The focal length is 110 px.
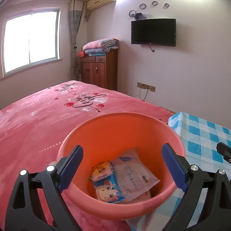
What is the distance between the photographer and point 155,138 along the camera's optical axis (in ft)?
0.764

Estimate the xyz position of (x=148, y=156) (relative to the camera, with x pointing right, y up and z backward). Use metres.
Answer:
(0.084, -0.106, -0.258)

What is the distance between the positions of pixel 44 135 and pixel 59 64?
7.288ft

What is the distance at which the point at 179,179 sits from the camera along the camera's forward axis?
0.062 metres

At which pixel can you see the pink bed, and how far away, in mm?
(35,124), 593 mm

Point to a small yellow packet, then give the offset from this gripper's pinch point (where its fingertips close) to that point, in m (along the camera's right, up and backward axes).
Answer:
(102,171), offset (-0.038, -0.089, -0.091)

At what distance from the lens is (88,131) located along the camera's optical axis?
0.233m

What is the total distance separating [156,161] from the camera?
0.761 ft

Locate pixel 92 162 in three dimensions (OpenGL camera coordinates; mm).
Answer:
(-60, -122, -258)

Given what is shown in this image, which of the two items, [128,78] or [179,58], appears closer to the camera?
[179,58]

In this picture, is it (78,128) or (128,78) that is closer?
(78,128)

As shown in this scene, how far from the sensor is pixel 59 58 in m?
2.030

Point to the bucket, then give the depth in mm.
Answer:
[117, 142], 279 mm

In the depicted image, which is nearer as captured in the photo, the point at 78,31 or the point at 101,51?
the point at 101,51

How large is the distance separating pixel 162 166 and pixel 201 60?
146.6 cm

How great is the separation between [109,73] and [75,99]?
120.6 centimetres

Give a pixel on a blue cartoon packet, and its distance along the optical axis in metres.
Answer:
(108, 191), 0.189 metres

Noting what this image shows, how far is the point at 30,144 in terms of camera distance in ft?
1.463

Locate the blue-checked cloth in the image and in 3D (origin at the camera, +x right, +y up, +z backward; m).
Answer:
[212,142], at (0.391, -0.111, -0.300)

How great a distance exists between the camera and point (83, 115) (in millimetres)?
684

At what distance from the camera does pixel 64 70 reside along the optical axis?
2.242 meters

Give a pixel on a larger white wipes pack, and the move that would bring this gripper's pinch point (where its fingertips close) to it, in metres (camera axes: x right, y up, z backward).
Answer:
(134,176), offset (0.033, -0.100, -0.083)

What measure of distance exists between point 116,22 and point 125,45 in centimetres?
56.5
